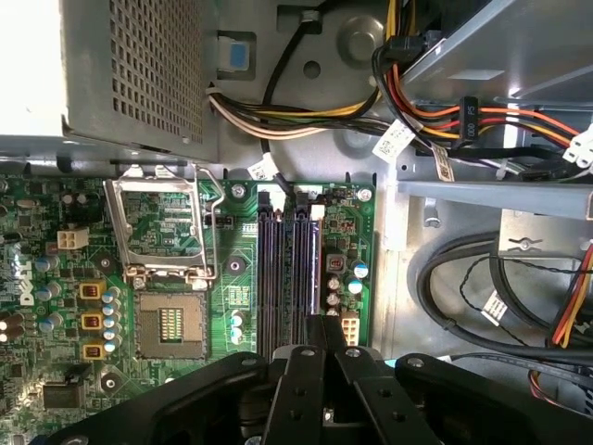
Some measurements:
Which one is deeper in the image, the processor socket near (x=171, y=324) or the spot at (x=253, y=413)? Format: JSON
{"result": "processor socket near (x=171, y=324)"}
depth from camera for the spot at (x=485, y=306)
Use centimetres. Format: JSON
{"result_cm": 23.2}
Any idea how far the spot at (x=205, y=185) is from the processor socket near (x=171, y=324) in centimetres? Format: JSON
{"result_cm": 8.7}
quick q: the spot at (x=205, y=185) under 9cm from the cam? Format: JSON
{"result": false}
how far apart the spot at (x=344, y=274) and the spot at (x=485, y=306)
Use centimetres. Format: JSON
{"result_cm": 9.8}
